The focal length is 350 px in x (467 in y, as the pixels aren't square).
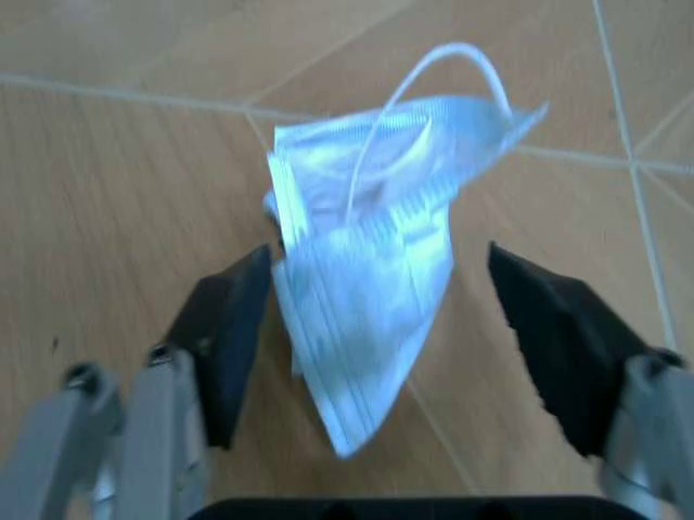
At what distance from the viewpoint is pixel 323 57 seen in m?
0.211

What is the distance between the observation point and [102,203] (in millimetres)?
176

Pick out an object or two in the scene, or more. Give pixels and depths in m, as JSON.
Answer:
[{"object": "face mask", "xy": [362, 314], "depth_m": 0.122}]

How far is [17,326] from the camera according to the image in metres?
0.153

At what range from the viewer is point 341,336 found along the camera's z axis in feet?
0.398

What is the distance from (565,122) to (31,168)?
0.286 meters

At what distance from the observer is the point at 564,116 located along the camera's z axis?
18.8 centimetres

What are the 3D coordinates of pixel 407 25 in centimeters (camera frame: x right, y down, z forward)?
(3.9, -11.2, 22.0)

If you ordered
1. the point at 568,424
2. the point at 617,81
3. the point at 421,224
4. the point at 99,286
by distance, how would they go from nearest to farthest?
the point at 568,424 < the point at 421,224 < the point at 99,286 < the point at 617,81

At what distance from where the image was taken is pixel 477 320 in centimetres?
14.7

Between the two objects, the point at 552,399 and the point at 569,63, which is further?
the point at 569,63

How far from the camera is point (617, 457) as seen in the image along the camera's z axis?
0.245ft

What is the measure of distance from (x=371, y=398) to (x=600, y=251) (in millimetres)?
118

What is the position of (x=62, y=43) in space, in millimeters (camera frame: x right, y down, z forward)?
(-182, -107, 224)

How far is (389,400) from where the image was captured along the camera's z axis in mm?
127

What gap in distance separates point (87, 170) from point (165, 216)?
0.054 meters

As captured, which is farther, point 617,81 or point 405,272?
point 617,81

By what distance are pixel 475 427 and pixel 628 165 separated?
0.132 m
